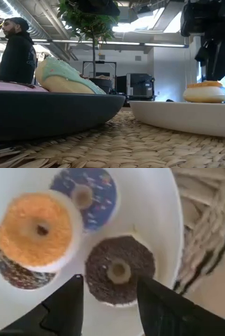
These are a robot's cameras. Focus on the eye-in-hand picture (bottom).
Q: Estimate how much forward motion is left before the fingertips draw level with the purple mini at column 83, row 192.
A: About 0.058 metres.
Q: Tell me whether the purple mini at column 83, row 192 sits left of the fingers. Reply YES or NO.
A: YES.
